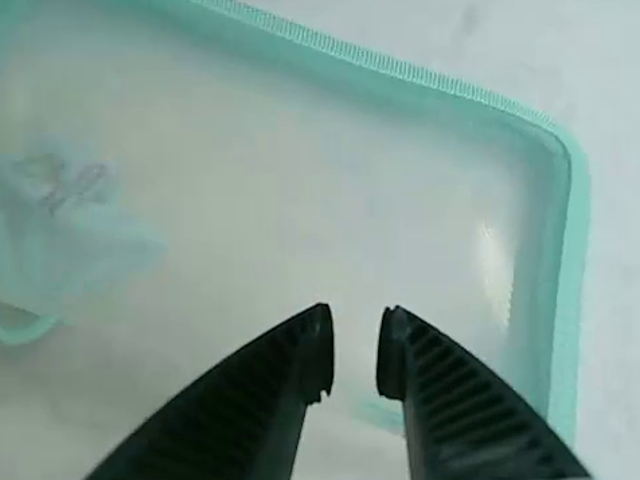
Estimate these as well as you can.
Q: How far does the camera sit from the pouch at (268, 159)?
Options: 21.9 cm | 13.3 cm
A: 21.9 cm
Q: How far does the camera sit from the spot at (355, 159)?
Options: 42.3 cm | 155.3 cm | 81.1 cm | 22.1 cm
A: 22.1 cm
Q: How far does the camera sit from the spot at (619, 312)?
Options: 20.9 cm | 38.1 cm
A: 20.9 cm
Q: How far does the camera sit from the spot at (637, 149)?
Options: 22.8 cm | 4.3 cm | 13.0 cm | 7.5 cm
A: 22.8 cm
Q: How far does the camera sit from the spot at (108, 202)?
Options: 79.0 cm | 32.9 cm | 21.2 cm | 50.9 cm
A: 21.2 cm
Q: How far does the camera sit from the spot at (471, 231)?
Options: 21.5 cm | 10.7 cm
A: 21.5 cm
